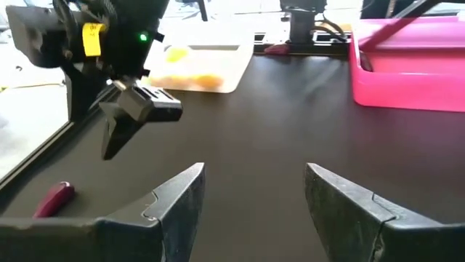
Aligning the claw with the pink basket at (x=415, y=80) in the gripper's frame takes 23.7 centimeters to the right and 1.5 centimeters up.
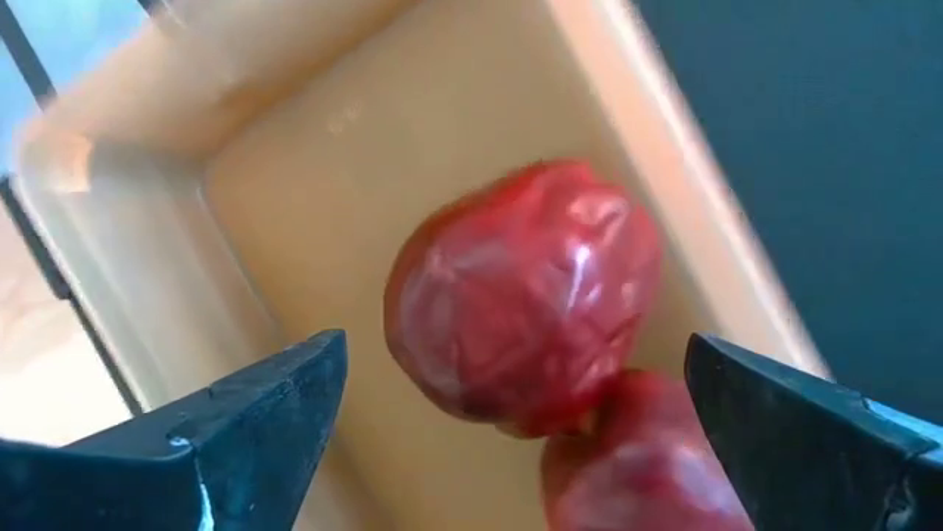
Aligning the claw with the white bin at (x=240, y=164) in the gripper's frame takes 11.9 centimeters to the left and 2.7 centimeters up.
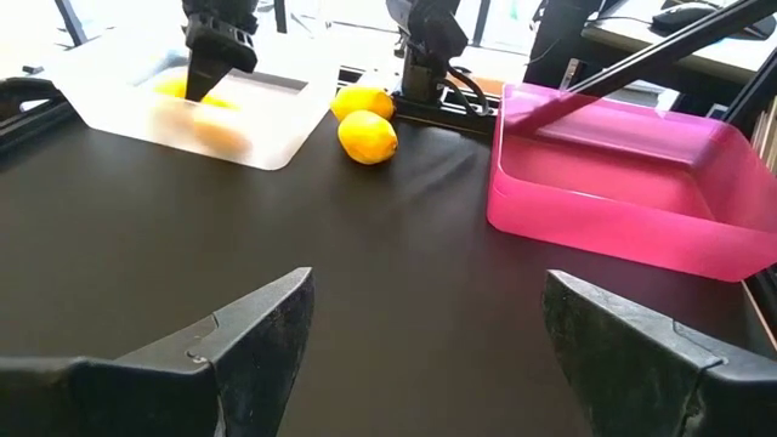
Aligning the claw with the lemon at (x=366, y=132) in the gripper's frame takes 3.7 centimeters to the left and 0.6 centimeters up.
